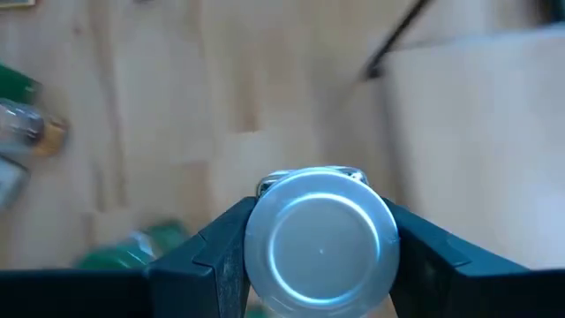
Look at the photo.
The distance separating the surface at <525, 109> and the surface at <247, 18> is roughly 26.9 cm.
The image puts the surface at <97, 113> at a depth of 26.9 cm.
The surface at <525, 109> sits 24.5 cm from the camera.
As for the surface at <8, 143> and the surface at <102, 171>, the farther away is the surface at <102, 171>.
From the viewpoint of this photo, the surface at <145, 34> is 27.8 cm away.
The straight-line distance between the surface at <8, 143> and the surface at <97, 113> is 6.9 cm.
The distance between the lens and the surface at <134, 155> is 26.7 cm.
